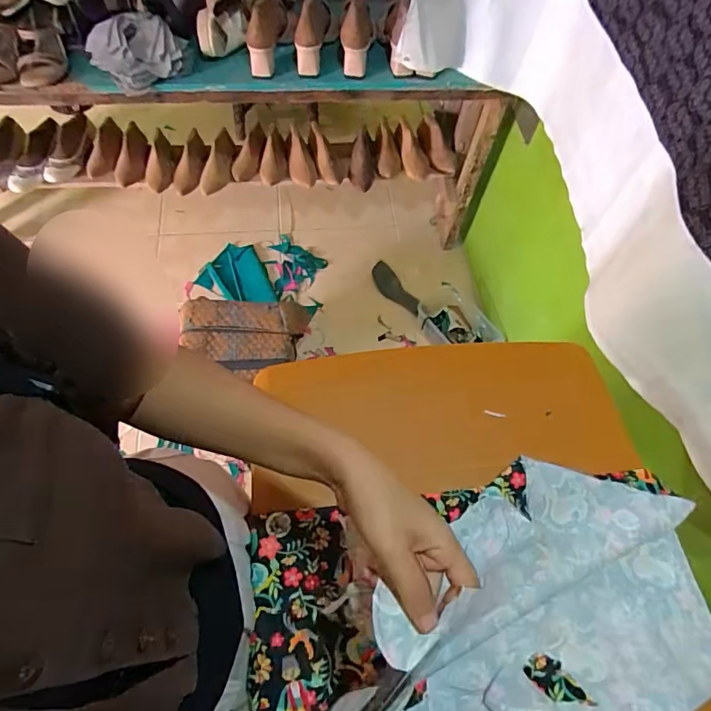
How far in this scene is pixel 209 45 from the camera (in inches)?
40.70

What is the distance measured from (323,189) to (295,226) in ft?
0.511

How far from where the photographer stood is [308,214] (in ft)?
5.343

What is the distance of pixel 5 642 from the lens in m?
0.186

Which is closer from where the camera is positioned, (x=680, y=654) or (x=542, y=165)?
(x=680, y=654)

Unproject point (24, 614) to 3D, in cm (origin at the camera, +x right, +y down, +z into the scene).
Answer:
(-13.4, 10.5, 19.3)

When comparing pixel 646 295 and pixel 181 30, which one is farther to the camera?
pixel 181 30

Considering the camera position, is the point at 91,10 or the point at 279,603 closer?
the point at 279,603

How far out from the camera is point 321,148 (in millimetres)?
1416

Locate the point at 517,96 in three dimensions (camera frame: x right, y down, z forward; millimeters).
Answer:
(367, -590, 1102)

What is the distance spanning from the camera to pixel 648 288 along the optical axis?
702 millimetres

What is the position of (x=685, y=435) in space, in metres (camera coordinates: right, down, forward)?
(0.481, 0.117, 0.707)

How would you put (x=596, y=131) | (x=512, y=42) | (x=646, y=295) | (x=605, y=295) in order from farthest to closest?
(x=512, y=42) > (x=596, y=131) > (x=605, y=295) > (x=646, y=295)

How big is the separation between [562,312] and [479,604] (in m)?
1.122

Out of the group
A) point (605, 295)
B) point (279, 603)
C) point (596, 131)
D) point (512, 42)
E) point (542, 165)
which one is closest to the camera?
point (279, 603)

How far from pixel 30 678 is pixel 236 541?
0.281m

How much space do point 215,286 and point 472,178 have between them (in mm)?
832

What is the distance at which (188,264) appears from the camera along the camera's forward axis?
1650mm

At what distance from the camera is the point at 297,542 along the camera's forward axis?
522 millimetres

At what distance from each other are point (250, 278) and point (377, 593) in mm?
1312

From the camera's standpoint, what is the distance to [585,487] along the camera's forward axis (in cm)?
57.3

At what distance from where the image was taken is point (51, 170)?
1322 millimetres

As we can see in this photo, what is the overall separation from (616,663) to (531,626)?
0.281 ft
